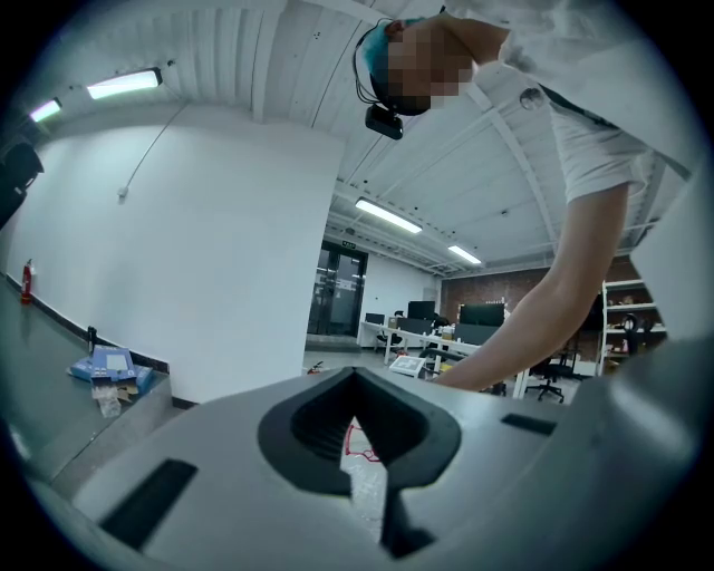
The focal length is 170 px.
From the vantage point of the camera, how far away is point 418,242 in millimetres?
3827

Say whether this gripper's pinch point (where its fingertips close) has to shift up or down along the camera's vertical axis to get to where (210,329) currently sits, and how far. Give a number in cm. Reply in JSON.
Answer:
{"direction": "down", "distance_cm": 25.1}

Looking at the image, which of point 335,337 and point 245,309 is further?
point 335,337

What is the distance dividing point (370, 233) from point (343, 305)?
1.859 meters

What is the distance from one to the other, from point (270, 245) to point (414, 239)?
3334mm

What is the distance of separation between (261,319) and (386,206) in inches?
97.73

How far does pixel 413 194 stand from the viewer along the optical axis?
2331 millimetres

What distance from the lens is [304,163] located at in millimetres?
1342

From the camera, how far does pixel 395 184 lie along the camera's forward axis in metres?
1.969

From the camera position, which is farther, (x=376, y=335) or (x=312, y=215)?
(x=376, y=335)

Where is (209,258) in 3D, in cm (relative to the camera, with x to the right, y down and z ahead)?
(-104.9, -19.8, 96.0)

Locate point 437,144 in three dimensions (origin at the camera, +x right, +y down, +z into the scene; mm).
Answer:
(881, -1554, 1416)

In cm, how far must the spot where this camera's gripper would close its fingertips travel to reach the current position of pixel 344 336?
417.9

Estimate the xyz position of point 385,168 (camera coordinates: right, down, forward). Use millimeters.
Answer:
(368, -1538, 1932)

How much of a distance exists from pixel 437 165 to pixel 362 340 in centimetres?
395.7

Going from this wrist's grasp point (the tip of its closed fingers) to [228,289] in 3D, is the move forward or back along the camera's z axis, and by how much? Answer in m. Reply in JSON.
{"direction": "forward", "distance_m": 0.915}

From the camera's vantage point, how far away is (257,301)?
1.125 m

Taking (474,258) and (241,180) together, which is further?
(474,258)

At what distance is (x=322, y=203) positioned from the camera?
143.7 centimetres

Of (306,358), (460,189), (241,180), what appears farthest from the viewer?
(306,358)

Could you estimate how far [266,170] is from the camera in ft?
3.833

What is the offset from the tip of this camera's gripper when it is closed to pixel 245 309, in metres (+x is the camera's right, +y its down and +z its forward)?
(-0.810, 0.116, 0.970)

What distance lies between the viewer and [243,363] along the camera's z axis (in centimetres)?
103.0

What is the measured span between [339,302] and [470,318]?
2.933 meters

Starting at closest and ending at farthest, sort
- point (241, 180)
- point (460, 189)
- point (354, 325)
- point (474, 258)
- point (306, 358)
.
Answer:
1. point (241, 180)
2. point (460, 189)
3. point (306, 358)
4. point (474, 258)
5. point (354, 325)

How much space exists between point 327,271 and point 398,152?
2.957 m

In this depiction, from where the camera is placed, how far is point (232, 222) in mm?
1048
